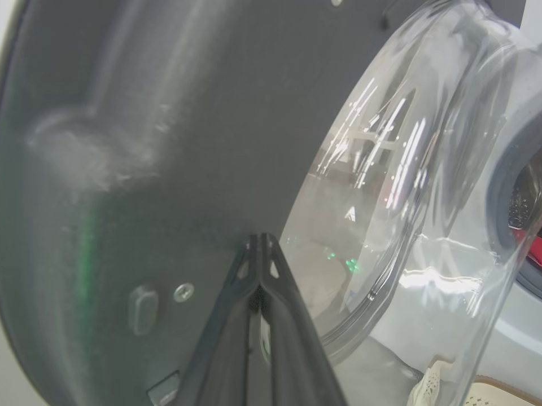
The surface at <514, 333> and the surface at <534, 316>: distance?

0.041 m.

Would you say the surface at <514, 333> lies more than 0.8 m from where the camera is? (Y/N)

N.

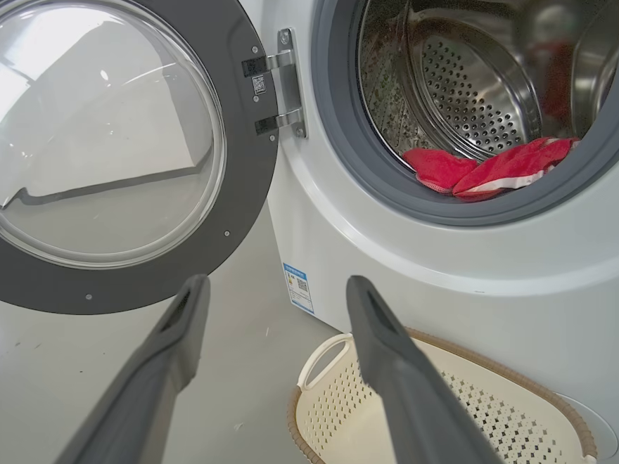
The surface at <335, 157> and the surface at <504, 49>: distance?

0.360 m.

Would you say the surface at <442, 186> lies more than 0.76 m from where the camera is? (Y/N)

N.

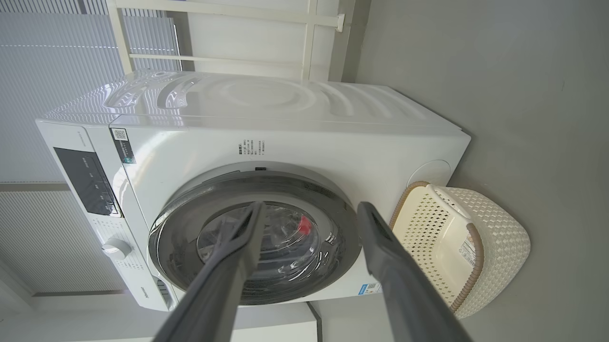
The surface at <419, 159> and the surface at <53, 47>: distance?

1.547 m.

Would you say the surface at <313, 171> lies more than 0.81 m from where the camera is? (Y/N)

N.

